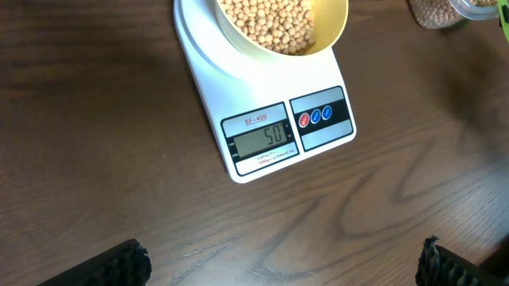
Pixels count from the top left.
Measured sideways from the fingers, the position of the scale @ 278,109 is 0.007 metres to the left.
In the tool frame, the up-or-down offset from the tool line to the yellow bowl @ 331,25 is 0.067 metres up.
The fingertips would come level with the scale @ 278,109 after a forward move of 0.208 metres.
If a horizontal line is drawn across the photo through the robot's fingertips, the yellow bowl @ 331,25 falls above it.
